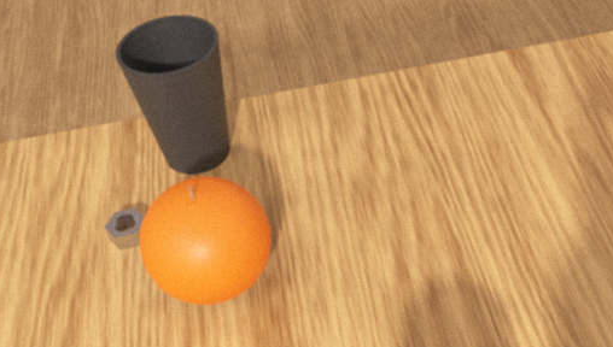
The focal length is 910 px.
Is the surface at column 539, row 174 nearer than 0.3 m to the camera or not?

No.

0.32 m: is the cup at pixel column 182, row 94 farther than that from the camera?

Yes.

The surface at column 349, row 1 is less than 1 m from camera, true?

No.

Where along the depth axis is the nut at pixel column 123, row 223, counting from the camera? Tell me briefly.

About 0.667 m from the camera.

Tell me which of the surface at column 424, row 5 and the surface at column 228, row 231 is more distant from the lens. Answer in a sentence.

It would be the surface at column 424, row 5.

